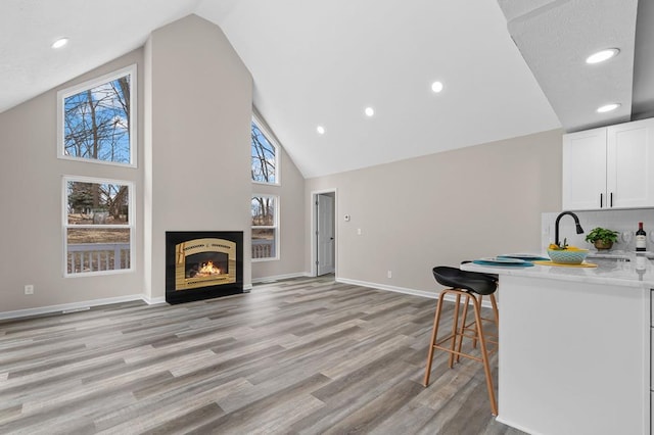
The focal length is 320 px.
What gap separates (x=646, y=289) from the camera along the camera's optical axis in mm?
1533

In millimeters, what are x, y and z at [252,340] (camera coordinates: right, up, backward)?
(-785, -1304, -3350)

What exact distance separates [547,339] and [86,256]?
5767 mm

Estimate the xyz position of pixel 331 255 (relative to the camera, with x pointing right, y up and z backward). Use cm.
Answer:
(12, -99, -819)

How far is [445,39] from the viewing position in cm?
372

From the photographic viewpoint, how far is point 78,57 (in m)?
3.77

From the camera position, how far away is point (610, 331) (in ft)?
5.33

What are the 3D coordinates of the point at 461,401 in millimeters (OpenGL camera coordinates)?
(935, -1284, -2201)

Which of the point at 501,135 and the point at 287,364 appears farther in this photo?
the point at 501,135

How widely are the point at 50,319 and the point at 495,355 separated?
208 inches

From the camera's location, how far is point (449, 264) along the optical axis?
5066 millimetres

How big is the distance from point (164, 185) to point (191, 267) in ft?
4.59

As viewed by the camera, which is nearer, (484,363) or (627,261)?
(484,363)

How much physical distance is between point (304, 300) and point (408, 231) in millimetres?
2187

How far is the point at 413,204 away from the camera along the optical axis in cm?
555

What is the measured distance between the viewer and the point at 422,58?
407cm

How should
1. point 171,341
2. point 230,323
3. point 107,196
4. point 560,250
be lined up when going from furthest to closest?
point 107,196 > point 230,323 > point 171,341 > point 560,250

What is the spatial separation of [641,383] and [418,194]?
412 cm

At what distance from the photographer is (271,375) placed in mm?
2594

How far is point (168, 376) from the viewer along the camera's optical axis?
8.45 feet

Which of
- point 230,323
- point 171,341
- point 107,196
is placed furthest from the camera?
point 107,196

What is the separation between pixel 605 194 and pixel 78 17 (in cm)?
556

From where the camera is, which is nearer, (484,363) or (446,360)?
(484,363)
